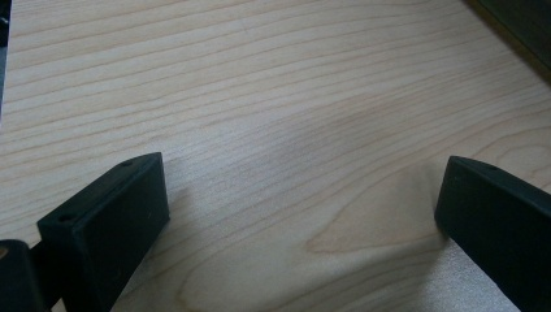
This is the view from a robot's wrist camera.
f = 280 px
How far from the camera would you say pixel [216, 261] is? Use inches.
That's 3.7 inches.

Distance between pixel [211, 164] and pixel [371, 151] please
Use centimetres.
Straight line: 6.2 centimetres.

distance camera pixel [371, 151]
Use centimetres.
Approximately 11.0 centimetres.

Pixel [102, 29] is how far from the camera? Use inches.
The camera is 5.4 inches from pixel [102, 29].

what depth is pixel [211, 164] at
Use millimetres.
108 millimetres.

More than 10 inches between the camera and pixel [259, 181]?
no

